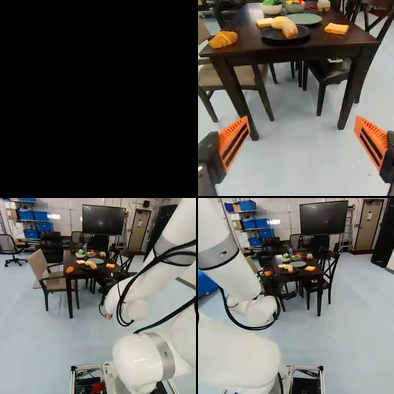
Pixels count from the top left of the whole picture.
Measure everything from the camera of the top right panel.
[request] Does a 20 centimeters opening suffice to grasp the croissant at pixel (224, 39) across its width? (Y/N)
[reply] Y
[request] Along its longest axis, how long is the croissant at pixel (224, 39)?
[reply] 12.2 centimeters
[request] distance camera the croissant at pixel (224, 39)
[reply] 57.0 centimeters
